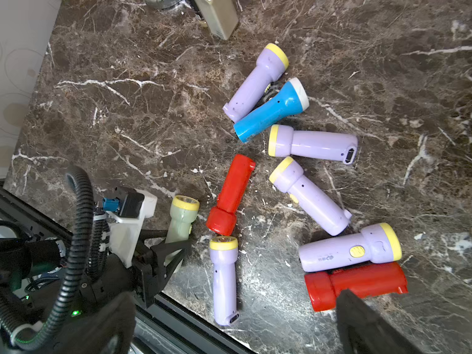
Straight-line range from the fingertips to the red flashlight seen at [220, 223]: 22 cm.
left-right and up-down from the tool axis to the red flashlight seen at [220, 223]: Left by 2 cm, down by 10 cm.
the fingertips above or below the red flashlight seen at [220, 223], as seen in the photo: Below.
